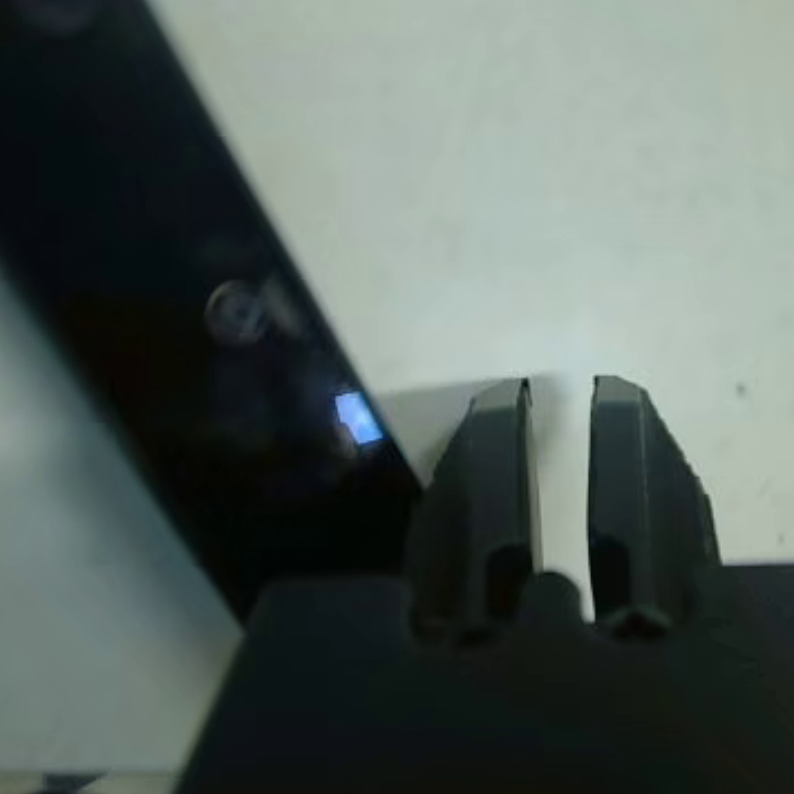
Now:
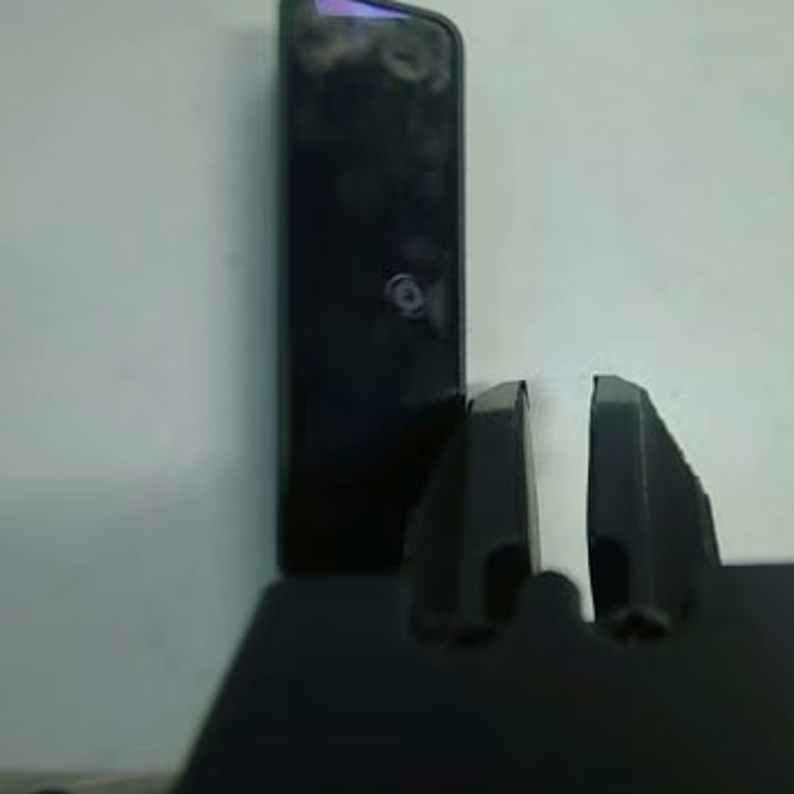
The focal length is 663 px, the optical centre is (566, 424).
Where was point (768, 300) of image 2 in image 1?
[605, 277]
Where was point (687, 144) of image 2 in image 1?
[500, 76]
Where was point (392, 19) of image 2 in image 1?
moved
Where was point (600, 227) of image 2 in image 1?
[376, 181]
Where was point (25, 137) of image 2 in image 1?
out of view
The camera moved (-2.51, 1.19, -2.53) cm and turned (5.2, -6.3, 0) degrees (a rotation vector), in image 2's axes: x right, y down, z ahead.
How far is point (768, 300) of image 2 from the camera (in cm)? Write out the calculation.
Match in image 1: (605, 277)
Lens distortion: small
With the camera's turn undone = (605, 277) rotated by (-5.2, 6.3, 0) degrees = (678, 338)
Disparity in x = 678 - 768 = -90 px
Pixels from centre = 678 - 566 = 112 px
Depth = (focal length * move right - pixels from centre * move ahead) / disparity = (663 * (-2.51) - 112 * (-2.53)) / (-90) = (-1664.13 - (-283.36)) / (-90) = -1380.77 / (-90) = 15.3 cm
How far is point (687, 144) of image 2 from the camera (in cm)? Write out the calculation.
Match in image 1: (500, 76)
Lens distortion: small
With the camera's turn undone = (500, 76) rotated by (-5.2, 6.3, 0) degrees = (574, 151)
Disparity in x = 574 - 687 = -113 px
Pixels from centre = 574 - 566 = 8 px
Depth = (focal length * move right - pixels from centre * move ahead) / disparity = (663 * (-2.51) - 8 * (-2.53)) / (-113) = (-1664.13 - (-20.24)) / (-113) = -1643.89 / (-113) = 14.5 cm
